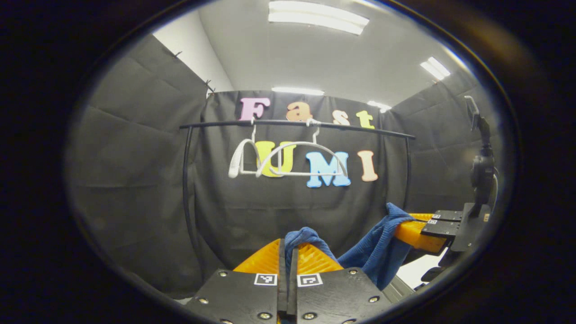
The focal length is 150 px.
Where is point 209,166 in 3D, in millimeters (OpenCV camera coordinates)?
(-608, 27, 1017)

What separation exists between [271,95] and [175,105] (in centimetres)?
89.9

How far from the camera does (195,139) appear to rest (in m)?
1.023

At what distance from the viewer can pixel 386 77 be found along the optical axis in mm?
1501

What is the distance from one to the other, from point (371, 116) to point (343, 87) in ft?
5.129

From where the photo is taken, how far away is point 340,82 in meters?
2.070

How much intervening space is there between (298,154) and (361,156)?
1.631ft

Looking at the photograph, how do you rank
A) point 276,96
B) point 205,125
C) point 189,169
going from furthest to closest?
point 276,96, point 189,169, point 205,125

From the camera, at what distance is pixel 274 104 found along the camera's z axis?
1239mm

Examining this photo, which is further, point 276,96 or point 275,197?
point 276,96

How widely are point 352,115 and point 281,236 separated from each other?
1.246 m

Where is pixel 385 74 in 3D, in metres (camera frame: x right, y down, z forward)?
(1.573, -1.617, 1.456)

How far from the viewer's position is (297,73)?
7.020ft

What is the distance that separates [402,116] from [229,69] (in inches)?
122.34

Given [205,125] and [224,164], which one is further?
[224,164]

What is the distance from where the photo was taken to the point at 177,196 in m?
0.795

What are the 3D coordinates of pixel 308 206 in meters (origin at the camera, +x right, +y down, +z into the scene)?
(0.148, 0.333, 0.936)

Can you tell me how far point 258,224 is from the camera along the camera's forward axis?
35.67 inches

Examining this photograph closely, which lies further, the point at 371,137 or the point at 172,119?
the point at 371,137

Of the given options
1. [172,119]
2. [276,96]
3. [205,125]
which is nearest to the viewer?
[205,125]

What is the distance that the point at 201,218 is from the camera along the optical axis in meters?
0.931

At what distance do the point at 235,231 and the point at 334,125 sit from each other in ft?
3.255

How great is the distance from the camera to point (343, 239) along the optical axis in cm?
82.7
